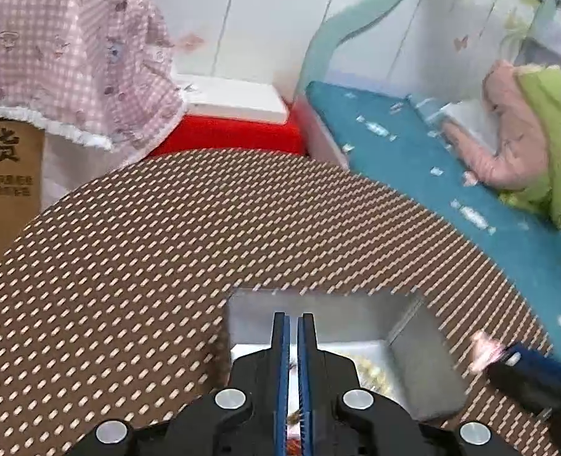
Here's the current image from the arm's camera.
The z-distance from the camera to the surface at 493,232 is 105 cm.
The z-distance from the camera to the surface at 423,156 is 131 cm.
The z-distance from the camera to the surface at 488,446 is 6 cm.
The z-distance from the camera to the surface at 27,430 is 18 cm.
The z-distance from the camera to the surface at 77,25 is 63 cm.
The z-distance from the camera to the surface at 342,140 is 123 cm.
